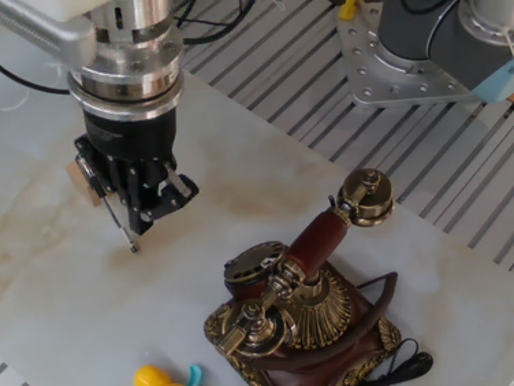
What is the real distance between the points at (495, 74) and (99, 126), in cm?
58.5
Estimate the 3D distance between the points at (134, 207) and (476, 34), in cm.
52.4
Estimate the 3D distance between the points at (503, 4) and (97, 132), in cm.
54.7
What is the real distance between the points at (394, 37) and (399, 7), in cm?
5.5
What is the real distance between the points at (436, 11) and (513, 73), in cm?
14.4
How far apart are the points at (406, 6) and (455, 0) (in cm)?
7.0
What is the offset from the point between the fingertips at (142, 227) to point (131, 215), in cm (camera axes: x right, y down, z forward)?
-0.5, -1.1, -2.6
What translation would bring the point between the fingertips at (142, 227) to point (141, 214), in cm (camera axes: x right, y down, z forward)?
0.5, -1.2, -3.0
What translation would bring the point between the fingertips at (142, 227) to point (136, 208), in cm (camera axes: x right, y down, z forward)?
0.3, -1.7, -4.2
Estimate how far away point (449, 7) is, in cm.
88.9
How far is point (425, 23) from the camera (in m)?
0.91
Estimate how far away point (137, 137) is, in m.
0.50
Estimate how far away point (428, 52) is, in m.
0.93
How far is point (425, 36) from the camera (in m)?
0.92
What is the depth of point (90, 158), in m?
0.58
